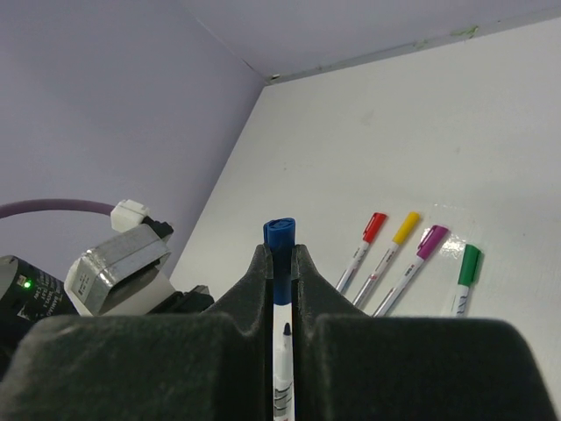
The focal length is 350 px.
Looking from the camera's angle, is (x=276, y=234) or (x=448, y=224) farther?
(x=448, y=224)

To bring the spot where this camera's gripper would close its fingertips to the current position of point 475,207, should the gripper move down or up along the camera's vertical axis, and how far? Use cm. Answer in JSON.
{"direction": "up", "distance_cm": 2.4}

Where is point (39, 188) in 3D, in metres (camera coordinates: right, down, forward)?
(-0.460, -0.050, 0.633)

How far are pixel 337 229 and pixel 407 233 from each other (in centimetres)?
11.0

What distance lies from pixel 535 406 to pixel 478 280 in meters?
0.342

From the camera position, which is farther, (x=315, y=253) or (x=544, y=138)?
(x=315, y=253)

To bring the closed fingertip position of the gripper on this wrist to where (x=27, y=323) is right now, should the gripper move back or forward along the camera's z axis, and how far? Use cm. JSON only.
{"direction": "forward", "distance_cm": 5.9}

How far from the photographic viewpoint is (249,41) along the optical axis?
0.747 m

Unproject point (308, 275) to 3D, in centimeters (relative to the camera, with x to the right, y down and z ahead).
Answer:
(0.7, 1.8, 10.5)

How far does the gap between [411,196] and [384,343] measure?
41.4 centimetres

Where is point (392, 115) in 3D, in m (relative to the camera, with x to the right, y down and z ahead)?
(0.155, -0.146, 0.502)

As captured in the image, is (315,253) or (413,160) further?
(315,253)

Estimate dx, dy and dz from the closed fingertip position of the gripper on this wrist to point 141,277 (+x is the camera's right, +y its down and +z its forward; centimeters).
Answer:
(-8.5, 2.1, 5.4)

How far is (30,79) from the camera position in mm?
597

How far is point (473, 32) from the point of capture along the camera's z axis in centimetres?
46.1

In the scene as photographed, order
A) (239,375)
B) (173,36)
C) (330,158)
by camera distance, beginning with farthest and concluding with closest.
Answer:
(173,36), (330,158), (239,375)

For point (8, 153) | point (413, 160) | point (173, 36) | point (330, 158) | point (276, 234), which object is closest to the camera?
point (276, 234)

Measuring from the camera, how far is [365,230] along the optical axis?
17.13 inches

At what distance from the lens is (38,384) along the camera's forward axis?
0.101 ft

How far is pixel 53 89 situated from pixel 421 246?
0.675 meters

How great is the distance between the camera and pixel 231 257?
636 mm

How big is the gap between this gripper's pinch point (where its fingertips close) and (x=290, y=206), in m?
0.428

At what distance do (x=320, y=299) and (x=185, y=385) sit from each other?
2.30 inches

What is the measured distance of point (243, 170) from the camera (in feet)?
2.437

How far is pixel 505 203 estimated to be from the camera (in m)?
0.340

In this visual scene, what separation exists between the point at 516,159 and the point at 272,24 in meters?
0.510

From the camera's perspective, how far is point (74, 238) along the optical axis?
0.684 m
